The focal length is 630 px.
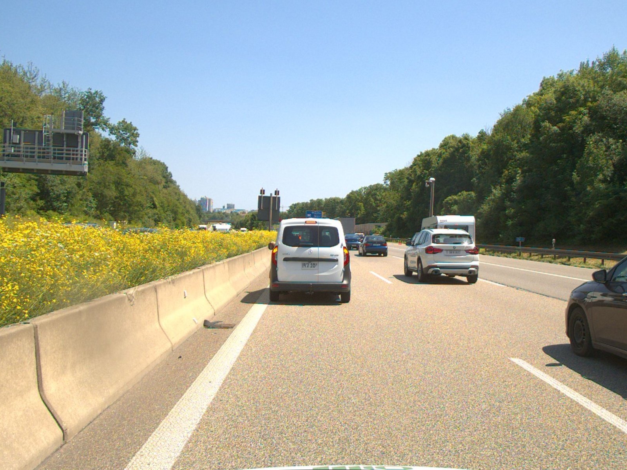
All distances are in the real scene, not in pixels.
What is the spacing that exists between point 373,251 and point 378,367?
35.1m

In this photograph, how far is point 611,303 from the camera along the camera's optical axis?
7.33m

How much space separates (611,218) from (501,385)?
42.8m

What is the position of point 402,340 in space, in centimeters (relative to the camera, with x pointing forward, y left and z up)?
(910, -129, -144)

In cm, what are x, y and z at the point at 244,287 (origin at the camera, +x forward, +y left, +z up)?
(1669, 181, -132)

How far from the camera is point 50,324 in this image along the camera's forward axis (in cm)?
471

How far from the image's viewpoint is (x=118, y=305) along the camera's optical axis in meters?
6.39

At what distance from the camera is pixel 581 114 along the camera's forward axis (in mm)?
53156

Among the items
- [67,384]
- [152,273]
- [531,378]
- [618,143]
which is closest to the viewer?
[67,384]

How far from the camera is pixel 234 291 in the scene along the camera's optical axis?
1440 cm

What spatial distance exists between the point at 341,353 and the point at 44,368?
13.8ft

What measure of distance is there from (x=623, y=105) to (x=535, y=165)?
955 centimetres

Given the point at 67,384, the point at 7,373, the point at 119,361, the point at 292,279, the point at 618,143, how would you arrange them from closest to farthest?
the point at 7,373
the point at 67,384
the point at 119,361
the point at 292,279
the point at 618,143

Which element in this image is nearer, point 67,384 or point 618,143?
point 67,384

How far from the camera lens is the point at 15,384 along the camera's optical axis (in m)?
4.09

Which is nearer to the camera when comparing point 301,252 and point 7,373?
point 7,373

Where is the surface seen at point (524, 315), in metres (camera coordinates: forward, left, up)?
(11.98, -4.02, -1.46)

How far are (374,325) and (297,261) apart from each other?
9.98 feet

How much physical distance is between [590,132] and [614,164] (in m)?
4.85

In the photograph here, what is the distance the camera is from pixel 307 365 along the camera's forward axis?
23.9ft

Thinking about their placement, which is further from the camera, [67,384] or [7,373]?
[67,384]

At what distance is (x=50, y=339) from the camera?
4.58 metres

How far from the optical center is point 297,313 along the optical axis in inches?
470
